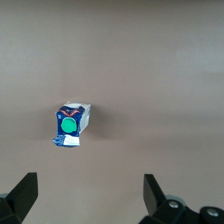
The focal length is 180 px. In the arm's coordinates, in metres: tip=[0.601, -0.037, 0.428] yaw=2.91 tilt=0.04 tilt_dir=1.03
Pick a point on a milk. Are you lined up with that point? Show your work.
Milk: at (70, 125)
Spot straight below the gripper: (101, 110)
Gap right in the image ~ -0.064 m
Gap up in the image ~ -0.005 m
Image right, in the arm's axes = (cos(yaw), sin(yaw)) = (cos(2.91), sin(2.91)) = (-0.973, 0.230)
Image up, in the arm's axes = (-sin(yaw), cos(yaw)) = (-0.230, -0.973)
Move = gap right * image right + gap up * image up = -0.064 * (-0.973, 0.230) + (-0.005) * (-0.230, -0.973) = (0.063, -0.010) m
Target = tip + move = (0.601, -0.037) + (0.063, -0.010) = (0.664, -0.047) m
Length of the move = sqrt(0.063**2 + (-0.010)**2) = 0.064 m
Lined up (within 0.02 m)? 0.064 >= 0.02, so no
